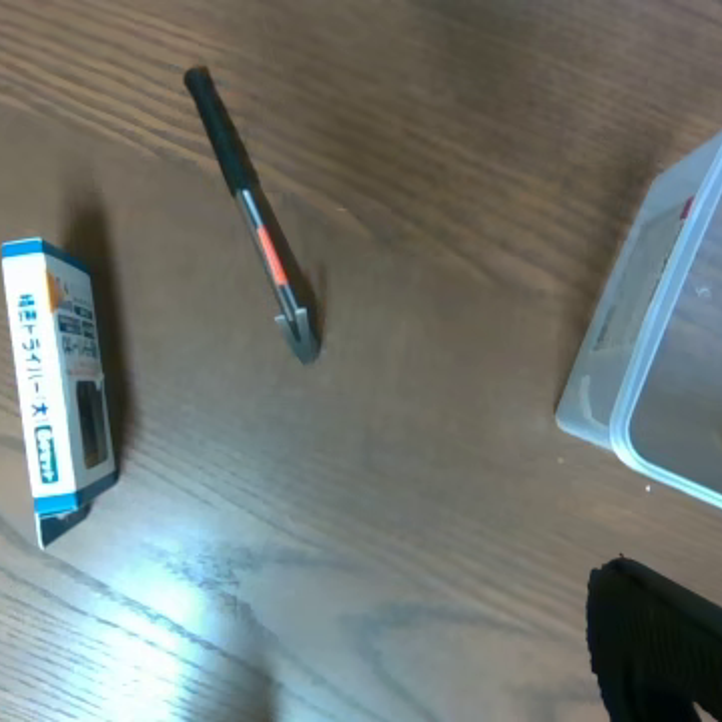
How should the gripper move laterally to back off from the container located at (700, 337): to the right or to the left?
left

Assess: does a 600 mm forward motion of the gripper leave the fingertips short of the container located at (700, 337)? Reply YES or NO.
NO

